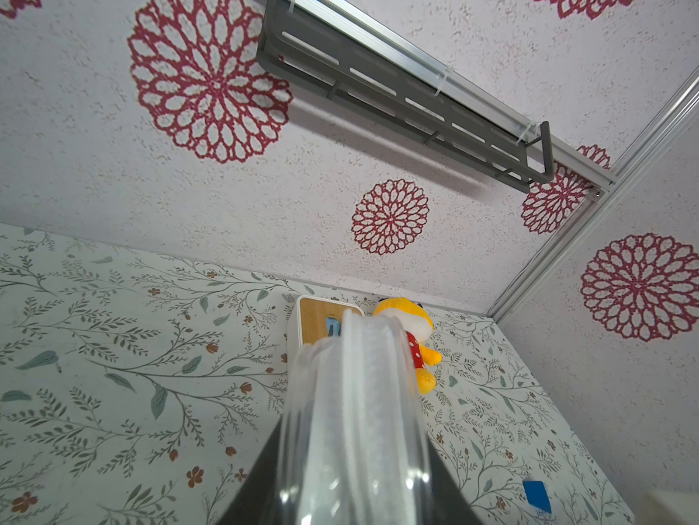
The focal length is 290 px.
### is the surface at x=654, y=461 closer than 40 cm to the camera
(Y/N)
N.

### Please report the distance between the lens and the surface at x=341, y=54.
The distance from the camera to the surface at x=341, y=54 comes out to 35.7 cm.

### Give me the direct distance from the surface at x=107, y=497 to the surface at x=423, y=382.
Going straight from the surface at x=107, y=497 to the surface at x=423, y=382 covers 37.3 cm.

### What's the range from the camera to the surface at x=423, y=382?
Along the camera's viewing axis, the surface at x=423, y=382 is 44.3 cm out.

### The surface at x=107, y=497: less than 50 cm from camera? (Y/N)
Y.

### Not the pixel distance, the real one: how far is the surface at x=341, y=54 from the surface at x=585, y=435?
The surface at x=341, y=54 and the surface at x=585, y=435 are 86.3 cm apart.

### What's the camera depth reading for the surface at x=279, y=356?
The depth of the surface at x=279, y=356 is 44.7 cm.

